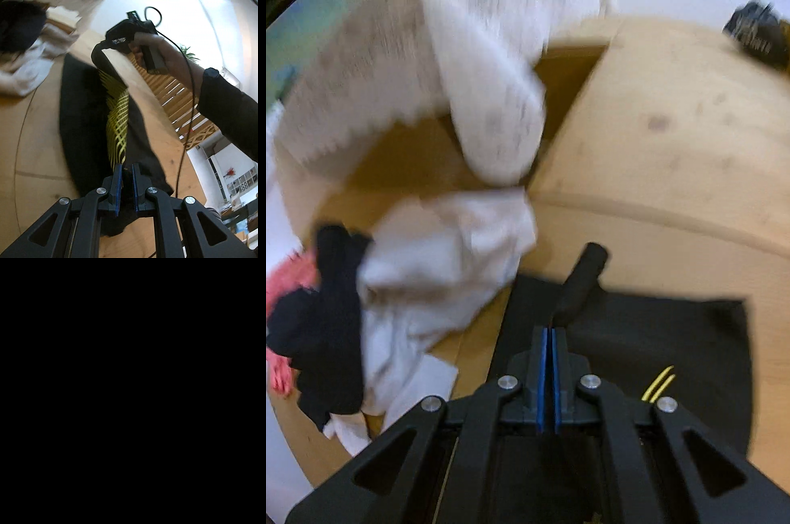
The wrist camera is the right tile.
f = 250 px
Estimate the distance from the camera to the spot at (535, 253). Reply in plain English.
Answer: That's 0.238 m.
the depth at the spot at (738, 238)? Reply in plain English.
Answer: I'd say 0.173 m.
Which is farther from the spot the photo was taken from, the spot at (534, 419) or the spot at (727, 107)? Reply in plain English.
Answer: The spot at (727, 107), I'd say.
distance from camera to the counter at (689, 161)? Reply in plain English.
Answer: 0.229 m, roughly.
